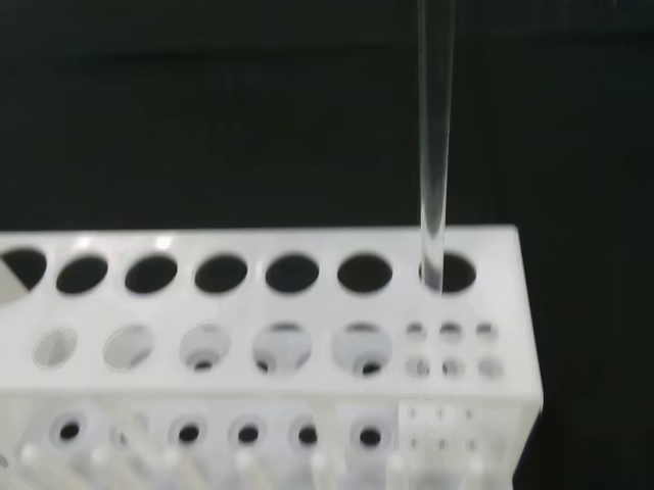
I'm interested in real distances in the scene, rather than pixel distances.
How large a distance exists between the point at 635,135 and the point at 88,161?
345mm

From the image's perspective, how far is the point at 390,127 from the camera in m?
0.405

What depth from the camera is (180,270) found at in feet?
0.813

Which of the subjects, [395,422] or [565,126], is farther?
[565,126]

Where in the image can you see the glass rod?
(435, 153)

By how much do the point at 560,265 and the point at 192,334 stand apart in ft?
0.659

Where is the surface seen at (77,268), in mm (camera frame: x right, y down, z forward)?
(-104, 10, 259)

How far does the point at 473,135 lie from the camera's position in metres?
0.394

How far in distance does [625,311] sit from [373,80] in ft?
0.736

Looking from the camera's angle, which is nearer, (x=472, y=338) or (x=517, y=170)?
(x=472, y=338)

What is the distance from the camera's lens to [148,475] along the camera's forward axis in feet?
0.892

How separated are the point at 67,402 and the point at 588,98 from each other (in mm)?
353

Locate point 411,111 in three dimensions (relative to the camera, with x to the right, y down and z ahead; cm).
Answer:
(5.4, -8.8, 41.2)

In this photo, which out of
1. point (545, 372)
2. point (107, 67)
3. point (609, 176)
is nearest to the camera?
point (545, 372)

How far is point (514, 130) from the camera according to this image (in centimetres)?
39.4

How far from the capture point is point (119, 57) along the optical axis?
475 millimetres

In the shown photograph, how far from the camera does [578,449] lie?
10.87 inches

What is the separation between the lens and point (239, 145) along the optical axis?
0.408m
